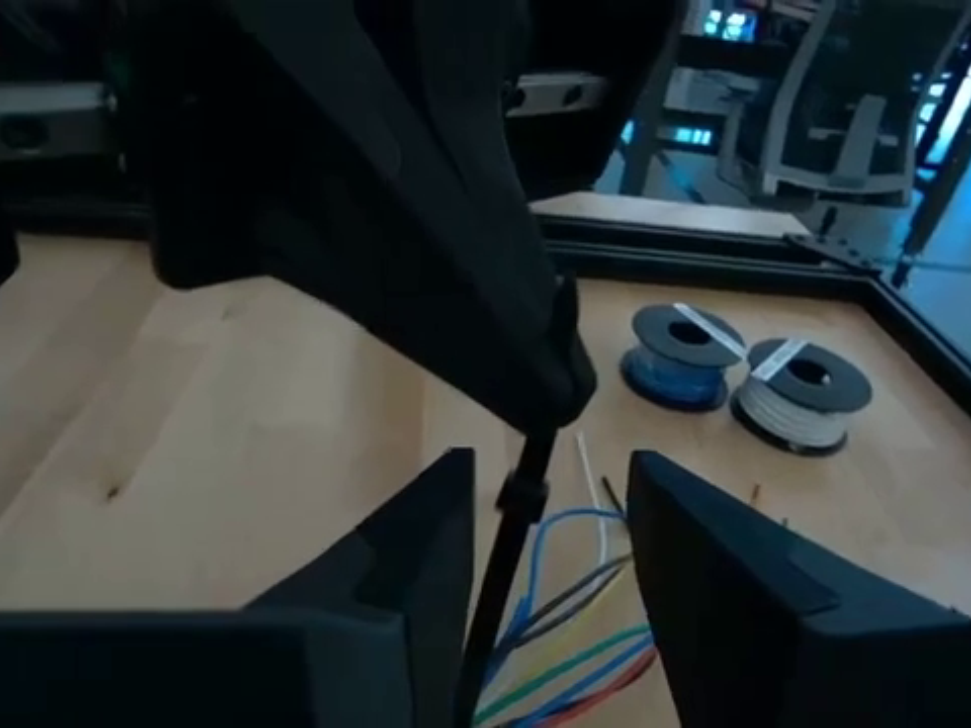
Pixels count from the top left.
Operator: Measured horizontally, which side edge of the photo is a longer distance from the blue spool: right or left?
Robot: left
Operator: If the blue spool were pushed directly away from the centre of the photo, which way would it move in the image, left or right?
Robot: right
